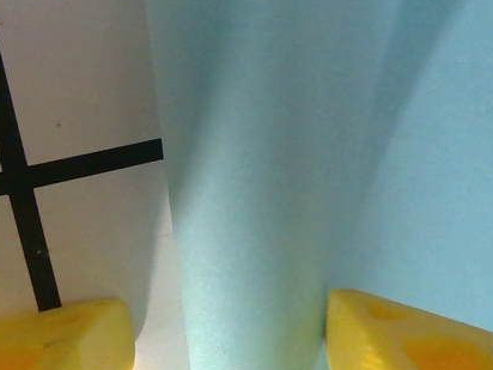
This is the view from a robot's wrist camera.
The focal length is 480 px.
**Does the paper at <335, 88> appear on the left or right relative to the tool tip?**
right

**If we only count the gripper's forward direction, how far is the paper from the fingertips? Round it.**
2 centimetres

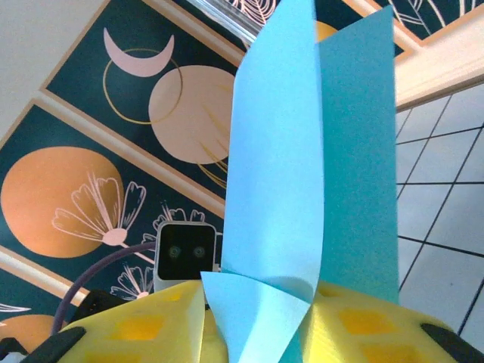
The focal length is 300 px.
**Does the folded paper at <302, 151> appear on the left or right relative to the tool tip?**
right

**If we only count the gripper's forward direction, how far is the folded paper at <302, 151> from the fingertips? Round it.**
1 centimetre

